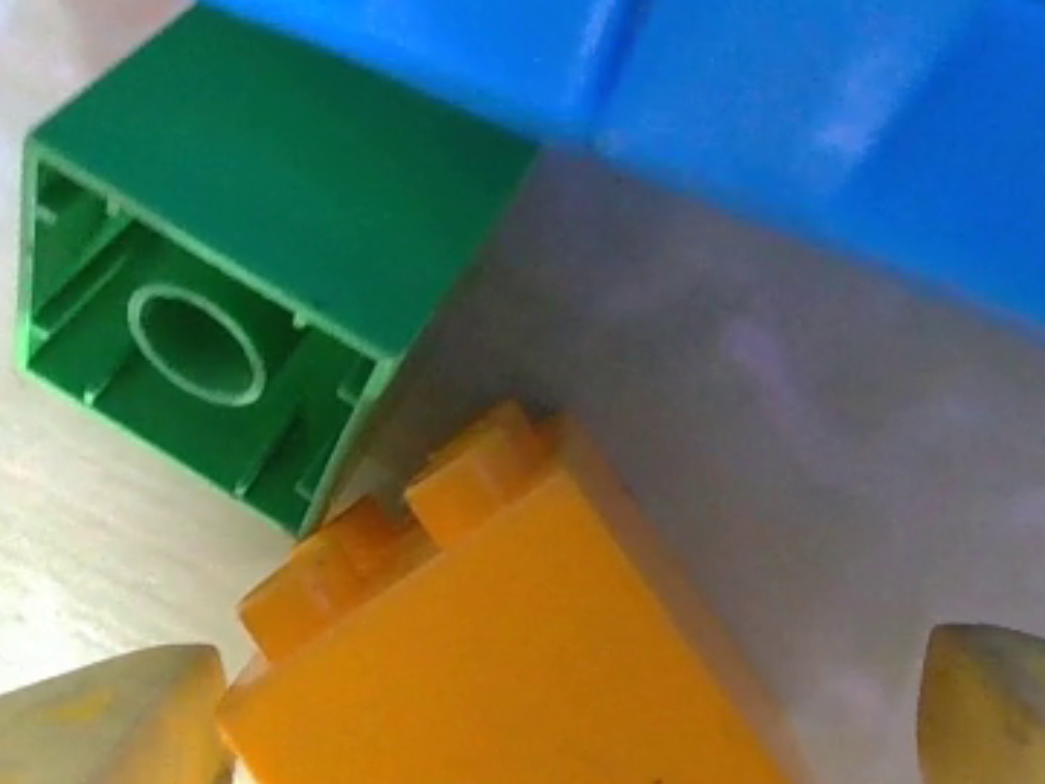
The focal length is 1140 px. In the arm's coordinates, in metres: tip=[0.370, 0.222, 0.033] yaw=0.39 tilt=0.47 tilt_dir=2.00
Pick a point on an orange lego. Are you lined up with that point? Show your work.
Orange lego: at (532, 712)
Going straight down, the gripper lands at: (575, 688)
Error right in the image ~ -0.003 m
Error up in the image ~ 0.003 m
Image right, in the arm's axes = (cos(yaw), sin(yaw)) = (cos(0.39), sin(0.39)) = (0.925, 0.380)
Image up, in the arm's axes = (-sin(yaw), cos(yaw)) = (-0.380, 0.925)
Move = error right * image right + error up * image up = -0.003 * (0.925, 0.380) + 0.003 * (-0.380, 0.925) = (-0.004, 0.002) m
Target = tip + move = (0.370, 0.222) + (-0.004, 0.002) = (0.366, 0.224) m
Length of the move = sqrt((-0.004)**2 + 0.002**2) = 0.004 m
Lined up (within 0.02 m)? 0.004 < 0.02, so yes
